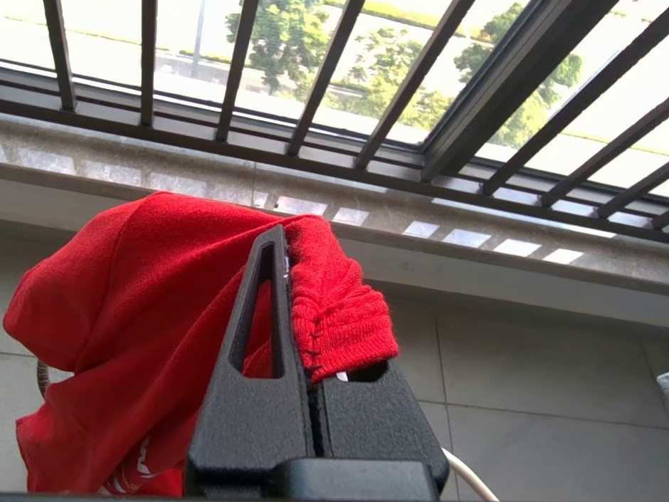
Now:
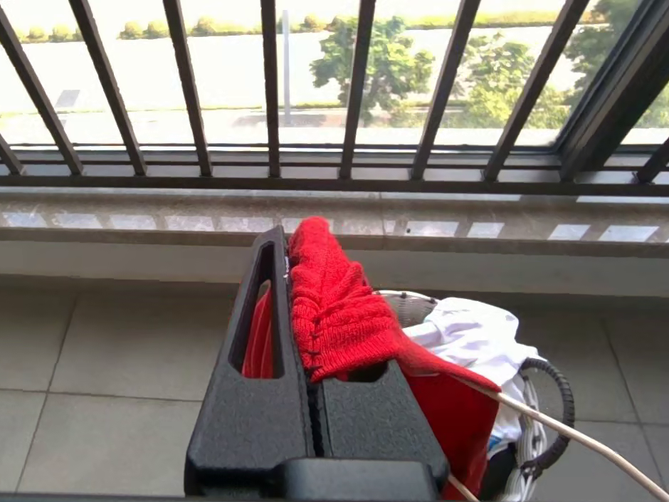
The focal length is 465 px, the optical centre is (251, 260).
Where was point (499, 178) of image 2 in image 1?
[369, 168]
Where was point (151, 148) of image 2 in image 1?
[1, 64]
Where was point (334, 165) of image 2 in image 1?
[211, 125]
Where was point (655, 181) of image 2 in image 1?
[494, 194]
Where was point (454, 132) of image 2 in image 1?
[336, 114]
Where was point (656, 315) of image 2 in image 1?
[476, 311]
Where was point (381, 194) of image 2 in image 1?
[255, 164]
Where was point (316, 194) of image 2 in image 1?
[189, 153]
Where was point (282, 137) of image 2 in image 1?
[158, 82]
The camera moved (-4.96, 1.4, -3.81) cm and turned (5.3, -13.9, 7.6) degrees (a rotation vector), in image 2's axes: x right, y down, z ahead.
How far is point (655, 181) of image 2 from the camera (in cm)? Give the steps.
Same point in image 1: (494, 194)
Lens distortion: small
Corrected for the turn = (494, 194) rotated by (-5.3, 13.9, -7.6) degrees = (646, 185)
Parallax in x = 646 - 655 = -9 px, too small to triangulate
Depth by eye ≈ 78.9 cm
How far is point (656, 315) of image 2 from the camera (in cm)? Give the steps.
Same point in image 1: (476, 311)
Lens distortion: small
Corrected for the turn = (476, 311) rotated by (-5.3, 13.9, -7.6) degrees = (651, 323)
Parallax in y = 323 - 315 = 8 px, too small to triangulate
Depth by eye ≈ 99.9 cm
